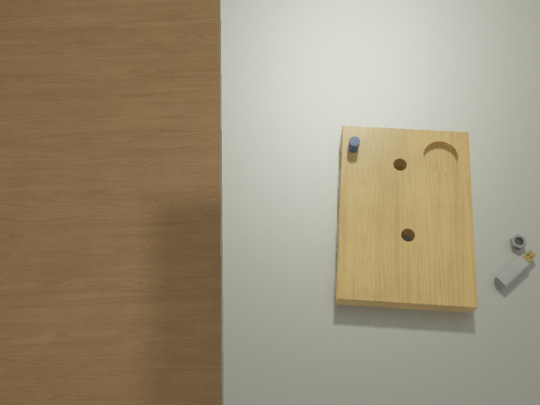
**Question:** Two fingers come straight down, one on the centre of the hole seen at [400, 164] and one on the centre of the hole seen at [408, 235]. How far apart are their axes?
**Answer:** 7.5 centimetres

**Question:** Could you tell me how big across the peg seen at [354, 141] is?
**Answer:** 1.1 centimetres

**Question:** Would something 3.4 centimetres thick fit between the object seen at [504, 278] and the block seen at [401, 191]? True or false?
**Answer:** false

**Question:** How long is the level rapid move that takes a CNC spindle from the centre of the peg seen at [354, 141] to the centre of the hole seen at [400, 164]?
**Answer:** 5.0 centimetres

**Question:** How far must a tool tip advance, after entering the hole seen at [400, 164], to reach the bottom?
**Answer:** 1.8 centimetres

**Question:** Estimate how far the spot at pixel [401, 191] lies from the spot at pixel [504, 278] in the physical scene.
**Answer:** 12.6 centimetres

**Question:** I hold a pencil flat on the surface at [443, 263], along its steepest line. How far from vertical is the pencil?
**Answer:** 90 deg

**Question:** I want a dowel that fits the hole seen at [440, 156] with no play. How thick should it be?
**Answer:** 3.5 centimetres

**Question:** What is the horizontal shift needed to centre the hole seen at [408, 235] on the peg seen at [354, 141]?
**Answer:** 10.6 centimetres

